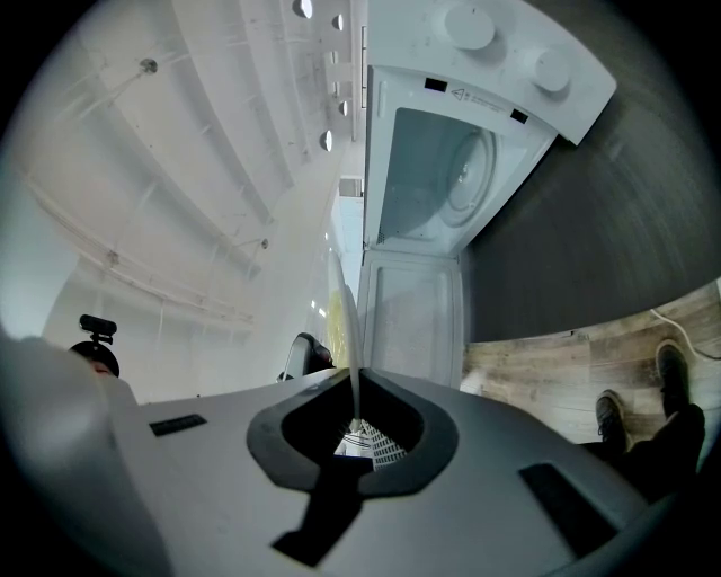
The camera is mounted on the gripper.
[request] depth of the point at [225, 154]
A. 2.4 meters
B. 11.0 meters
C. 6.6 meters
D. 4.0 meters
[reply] A
